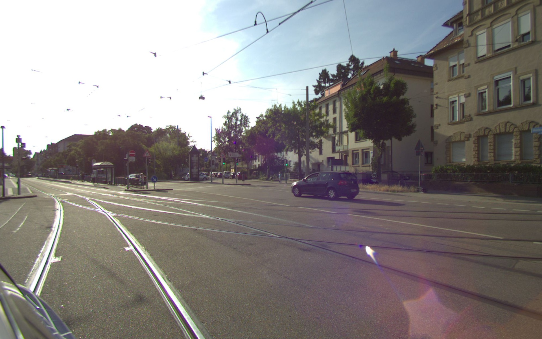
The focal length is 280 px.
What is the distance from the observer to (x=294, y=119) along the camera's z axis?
3316 centimetres

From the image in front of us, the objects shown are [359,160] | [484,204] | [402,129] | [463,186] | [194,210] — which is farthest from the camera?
[359,160]

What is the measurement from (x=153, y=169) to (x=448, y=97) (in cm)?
5126

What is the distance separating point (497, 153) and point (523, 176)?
499 centimetres

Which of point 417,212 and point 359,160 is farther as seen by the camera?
point 359,160

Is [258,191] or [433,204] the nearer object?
[433,204]

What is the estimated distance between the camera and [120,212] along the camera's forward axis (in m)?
10.4

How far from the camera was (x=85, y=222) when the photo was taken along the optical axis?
8.47m

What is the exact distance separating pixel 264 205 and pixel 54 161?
8045 centimetres

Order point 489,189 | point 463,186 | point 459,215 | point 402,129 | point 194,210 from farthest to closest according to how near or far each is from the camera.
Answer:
point 402,129, point 463,186, point 489,189, point 194,210, point 459,215

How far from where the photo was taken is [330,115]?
44.9 m

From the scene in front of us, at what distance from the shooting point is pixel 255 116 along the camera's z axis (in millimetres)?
47730

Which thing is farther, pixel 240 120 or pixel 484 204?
pixel 240 120

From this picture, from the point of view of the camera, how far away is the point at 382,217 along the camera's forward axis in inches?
334

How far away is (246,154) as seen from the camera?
5703cm

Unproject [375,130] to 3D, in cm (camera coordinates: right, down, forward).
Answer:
(786, -271, 2048)

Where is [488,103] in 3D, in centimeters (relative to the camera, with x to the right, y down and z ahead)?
(1626, -460, 2061)

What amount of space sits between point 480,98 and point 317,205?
18.5 m

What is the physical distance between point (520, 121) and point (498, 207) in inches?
505

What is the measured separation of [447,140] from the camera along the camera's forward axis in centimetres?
2592

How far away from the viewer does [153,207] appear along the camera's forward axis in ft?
39.0

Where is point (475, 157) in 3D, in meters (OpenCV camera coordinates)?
(15.92, -0.83, 21.50)

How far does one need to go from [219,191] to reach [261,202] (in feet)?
21.9
